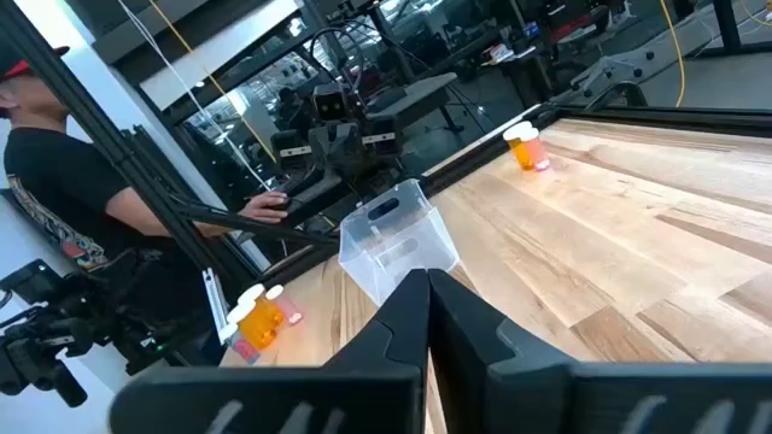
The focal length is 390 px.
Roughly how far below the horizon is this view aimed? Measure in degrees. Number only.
19
